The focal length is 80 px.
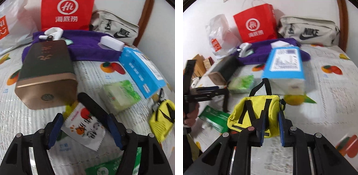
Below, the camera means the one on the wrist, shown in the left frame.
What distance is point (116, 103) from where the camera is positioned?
0.128m

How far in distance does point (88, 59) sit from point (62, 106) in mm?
142

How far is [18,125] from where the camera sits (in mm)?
87

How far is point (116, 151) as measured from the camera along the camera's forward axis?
9.5cm

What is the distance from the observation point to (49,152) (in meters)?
0.079

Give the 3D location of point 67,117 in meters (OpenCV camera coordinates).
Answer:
(-0.030, 0.045, 0.119)

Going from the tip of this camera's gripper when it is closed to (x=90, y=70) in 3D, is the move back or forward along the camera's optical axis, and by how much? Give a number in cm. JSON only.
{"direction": "forward", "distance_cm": 6.9}

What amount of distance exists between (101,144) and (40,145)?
0.089 metres

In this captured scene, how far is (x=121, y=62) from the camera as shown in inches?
9.53

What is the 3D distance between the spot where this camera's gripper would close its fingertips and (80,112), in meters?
0.009

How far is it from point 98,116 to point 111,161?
8.0 centimetres

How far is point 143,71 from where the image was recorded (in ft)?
0.568

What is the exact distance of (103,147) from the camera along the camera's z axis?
98mm

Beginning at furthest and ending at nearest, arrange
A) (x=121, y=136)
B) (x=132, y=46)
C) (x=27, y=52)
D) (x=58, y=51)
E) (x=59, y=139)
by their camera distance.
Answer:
(x=132, y=46) → (x=27, y=52) → (x=58, y=51) → (x=59, y=139) → (x=121, y=136)

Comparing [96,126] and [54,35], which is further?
[54,35]

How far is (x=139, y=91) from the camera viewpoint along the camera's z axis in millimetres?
191

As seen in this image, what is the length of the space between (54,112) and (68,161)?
0.261ft

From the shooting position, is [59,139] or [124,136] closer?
[124,136]

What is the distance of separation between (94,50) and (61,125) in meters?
0.186

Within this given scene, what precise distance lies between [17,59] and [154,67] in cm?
42.8

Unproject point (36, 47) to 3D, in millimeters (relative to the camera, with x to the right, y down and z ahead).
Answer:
(-93, -77, 119)

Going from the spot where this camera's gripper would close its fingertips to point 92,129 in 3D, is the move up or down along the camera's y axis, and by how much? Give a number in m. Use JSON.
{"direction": "down", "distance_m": 0.019}

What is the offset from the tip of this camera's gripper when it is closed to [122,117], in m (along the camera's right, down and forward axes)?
(0.068, 0.010, 0.008)

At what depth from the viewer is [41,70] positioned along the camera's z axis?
8.6 centimetres

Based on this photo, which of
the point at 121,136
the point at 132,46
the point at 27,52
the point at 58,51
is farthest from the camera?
the point at 132,46

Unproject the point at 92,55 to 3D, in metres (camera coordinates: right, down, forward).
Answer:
(0.014, -0.086, 0.207)

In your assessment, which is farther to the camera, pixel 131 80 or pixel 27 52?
pixel 131 80
